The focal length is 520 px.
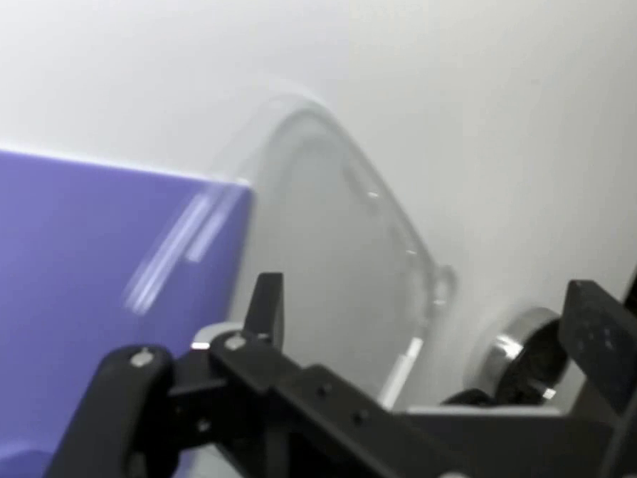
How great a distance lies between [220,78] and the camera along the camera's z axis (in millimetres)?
195

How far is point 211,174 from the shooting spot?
20.7 cm

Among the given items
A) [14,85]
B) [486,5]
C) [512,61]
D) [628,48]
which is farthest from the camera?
[628,48]

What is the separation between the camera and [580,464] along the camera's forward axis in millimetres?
84

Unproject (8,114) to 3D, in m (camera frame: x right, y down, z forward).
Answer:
(-0.095, -0.038, 0.161)

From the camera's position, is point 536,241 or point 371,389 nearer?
point 371,389

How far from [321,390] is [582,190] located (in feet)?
1.133

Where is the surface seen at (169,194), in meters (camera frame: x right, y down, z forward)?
(-0.056, -0.017, 0.199)

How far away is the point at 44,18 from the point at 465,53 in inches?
7.44

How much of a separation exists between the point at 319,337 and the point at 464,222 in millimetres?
111

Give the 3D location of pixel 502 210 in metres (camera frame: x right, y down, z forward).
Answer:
(0.116, -0.018, 0.327)

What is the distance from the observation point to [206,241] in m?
0.215

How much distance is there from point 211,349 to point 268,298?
0.028m

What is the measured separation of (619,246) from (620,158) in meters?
0.092

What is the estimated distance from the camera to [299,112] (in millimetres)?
219

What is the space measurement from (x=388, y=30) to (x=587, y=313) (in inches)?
5.85

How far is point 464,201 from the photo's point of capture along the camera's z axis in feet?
0.992

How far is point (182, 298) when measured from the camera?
21.8cm

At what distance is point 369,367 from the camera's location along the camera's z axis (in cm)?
30.9

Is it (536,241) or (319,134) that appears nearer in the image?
(319,134)

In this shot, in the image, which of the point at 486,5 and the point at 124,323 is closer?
the point at 124,323

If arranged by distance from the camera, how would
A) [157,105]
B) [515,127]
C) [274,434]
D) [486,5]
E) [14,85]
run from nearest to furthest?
1. [274,434]
2. [14,85]
3. [157,105]
4. [486,5]
5. [515,127]

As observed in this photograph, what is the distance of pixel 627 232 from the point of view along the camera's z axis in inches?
17.34
